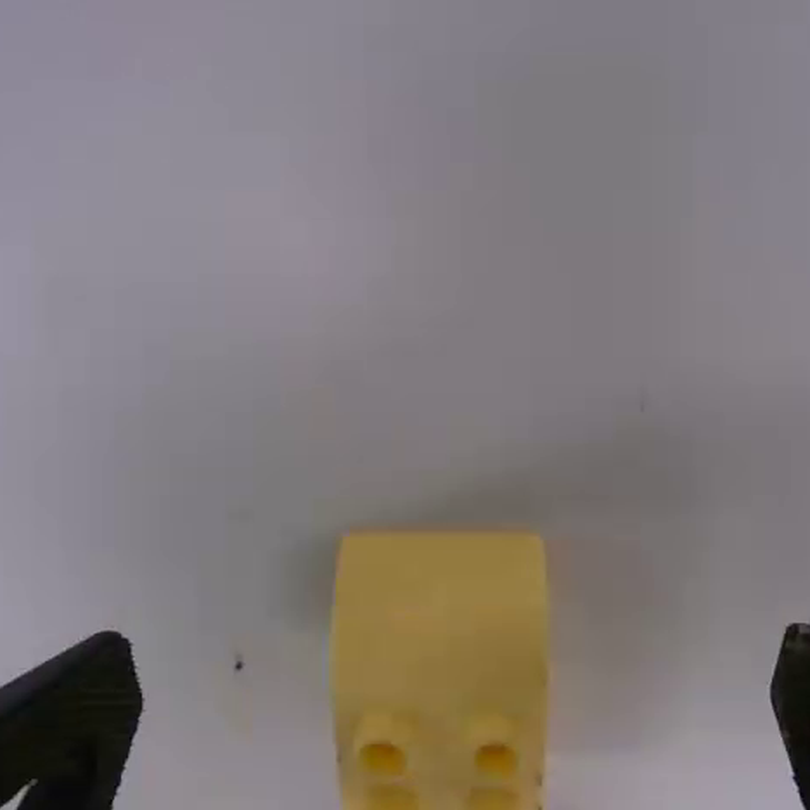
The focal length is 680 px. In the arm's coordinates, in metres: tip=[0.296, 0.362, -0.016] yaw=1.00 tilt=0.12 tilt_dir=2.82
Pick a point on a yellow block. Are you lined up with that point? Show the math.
Yellow block: pixel (440, 629)
Spot straight below the gripper: (453, 668)
Error right in the image ~ -0.003 m
Error up in the image ~ 0.008 m
Image right, in the arm's axes = (cos(yaw), sin(yaw)) = (cos(1.00), sin(1.00)) = (0.540, 0.841)
Image up, in the arm's axes = (-sin(yaw), cos(yaw)) = (-0.841, 0.540)
Move = error right * image right + error up * image up = -0.003 * (0.540, 0.841) + 0.008 * (-0.841, 0.540) = (-0.008, 0.002) m
Target = tip + move = (0.296, 0.362) + (-0.008, 0.002) = (0.288, 0.364) m
Distance to move = sqrt((-0.008)**2 + 0.002**2) = 0.008 m
Lined up (within 0.02 m)? 0.008 < 0.02, so yes
